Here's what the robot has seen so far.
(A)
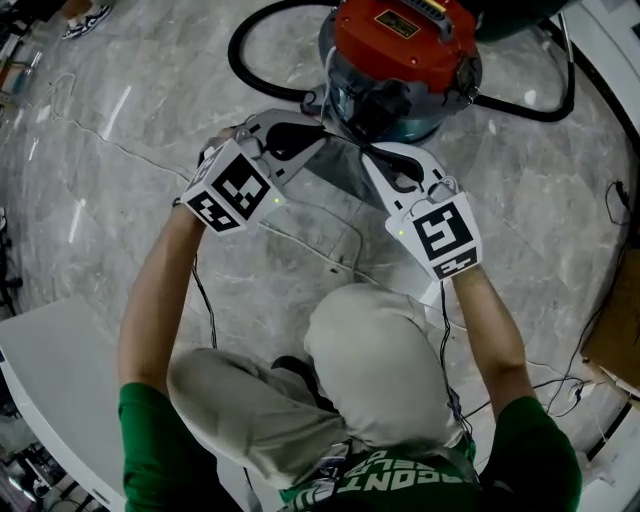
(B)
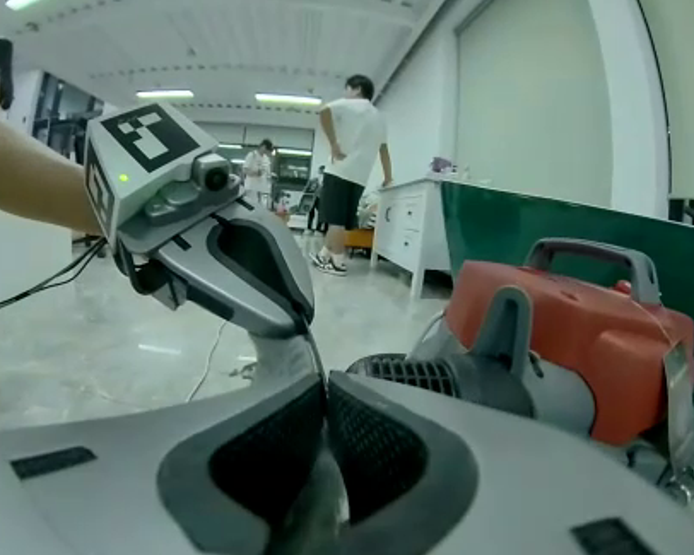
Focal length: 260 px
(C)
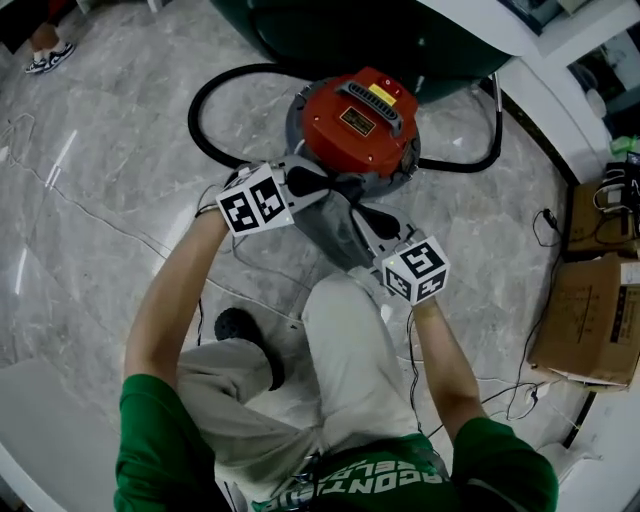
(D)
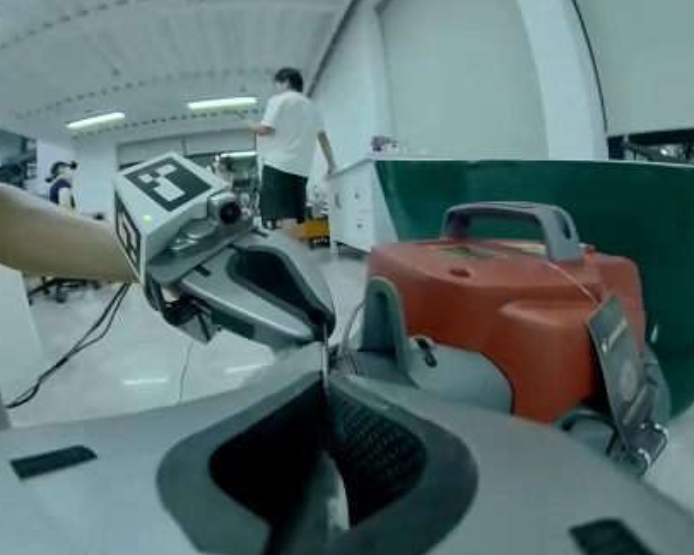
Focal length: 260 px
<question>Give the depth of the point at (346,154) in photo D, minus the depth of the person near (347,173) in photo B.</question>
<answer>4 feet</answer>
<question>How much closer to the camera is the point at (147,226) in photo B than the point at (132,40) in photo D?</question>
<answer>5 feet</answer>
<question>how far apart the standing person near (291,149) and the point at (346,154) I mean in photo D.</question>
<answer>5 feet</answer>
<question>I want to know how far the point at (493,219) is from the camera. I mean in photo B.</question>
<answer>2 feet</answer>
